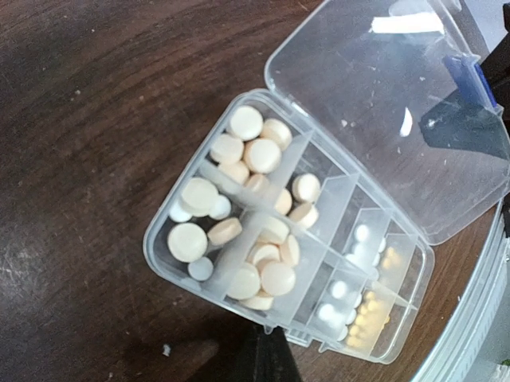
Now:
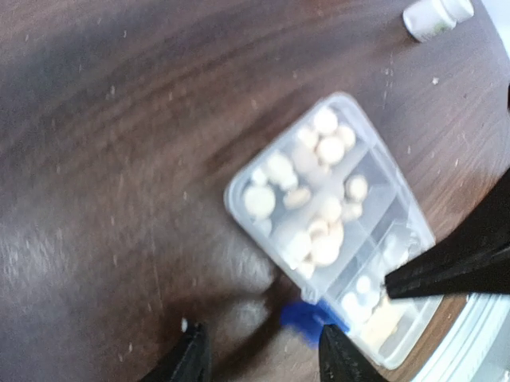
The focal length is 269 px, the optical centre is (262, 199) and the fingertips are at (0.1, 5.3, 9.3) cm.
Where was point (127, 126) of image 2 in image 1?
[94, 131]
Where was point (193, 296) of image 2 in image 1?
[174, 318]
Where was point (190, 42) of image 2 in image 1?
[165, 37]
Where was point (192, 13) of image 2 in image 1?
[166, 6]
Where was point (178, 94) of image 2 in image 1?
[150, 94]
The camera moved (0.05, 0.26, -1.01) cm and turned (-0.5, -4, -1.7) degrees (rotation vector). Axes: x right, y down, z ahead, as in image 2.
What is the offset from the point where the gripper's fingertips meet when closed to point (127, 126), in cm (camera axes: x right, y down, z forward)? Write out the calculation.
In image 1: (94, 131)
Lens distortion: too large to triangulate
Estimated depth ≈ 8.7 cm
Right of the camera ≈ -4.9 cm
Down from the camera ≈ -2.7 cm
From the fingertips = (right, down, depth) − fingertips = (-4.9, -2.7, 8.7) − (0.1, 5.3, 9.3) = (-5.0, -8.0, -0.6) cm
Between the fingers? no
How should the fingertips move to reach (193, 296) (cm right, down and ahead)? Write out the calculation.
In image 1: (174, 318)
Lens distortion: too large to triangulate
Estimated depth ≈ 9.5 cm
Right of the camera ≈ -2.6 cm
Down from the camera ≈ 3.7 cm
From the fingertips = (right, down, depth) − fingertips = (-2.6, 3.7, 9.5) − (0.1, 5.3, 9.3) = (-2.7, -1.6, 0.2) cm
Between the fingers? maybe
